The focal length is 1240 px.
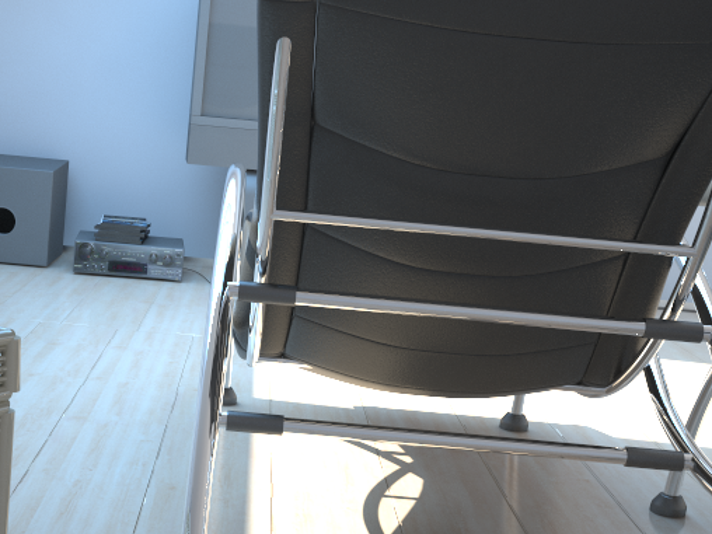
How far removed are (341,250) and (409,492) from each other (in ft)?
2.80

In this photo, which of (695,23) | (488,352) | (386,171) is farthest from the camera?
(488,352)

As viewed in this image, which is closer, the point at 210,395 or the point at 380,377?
the point at 210,395

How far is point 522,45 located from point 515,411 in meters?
1.75

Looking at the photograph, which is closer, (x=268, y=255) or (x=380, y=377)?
(x=268, y=255)

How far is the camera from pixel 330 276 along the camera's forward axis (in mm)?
2011

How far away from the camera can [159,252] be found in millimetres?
5060

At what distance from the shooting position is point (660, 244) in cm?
186

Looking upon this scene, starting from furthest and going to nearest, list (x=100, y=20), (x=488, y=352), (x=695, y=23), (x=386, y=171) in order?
(x=100, y=20)
(x=488, y=352)
(x=386, y=171)
(x=695, y=23)

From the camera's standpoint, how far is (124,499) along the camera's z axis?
239 centimetres

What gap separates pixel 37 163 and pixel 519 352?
11.7 feet

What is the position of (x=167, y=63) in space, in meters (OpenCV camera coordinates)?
(-0.84, -0.91, 5.48)

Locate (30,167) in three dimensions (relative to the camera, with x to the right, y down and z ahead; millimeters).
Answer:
(-1355, -414, 5083)

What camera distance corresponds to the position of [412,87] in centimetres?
171

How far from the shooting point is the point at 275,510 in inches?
95.8

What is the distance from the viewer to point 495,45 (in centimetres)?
165

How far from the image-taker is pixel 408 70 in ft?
5.55

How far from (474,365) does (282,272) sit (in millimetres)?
371

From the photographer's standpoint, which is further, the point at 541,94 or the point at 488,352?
the point at 488,352

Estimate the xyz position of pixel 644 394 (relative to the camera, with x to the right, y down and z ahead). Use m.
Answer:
(0.88, 0.39, 3.89)

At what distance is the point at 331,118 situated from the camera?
5.90 ft

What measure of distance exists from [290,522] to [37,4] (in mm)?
3675

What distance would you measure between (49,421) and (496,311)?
1.37m
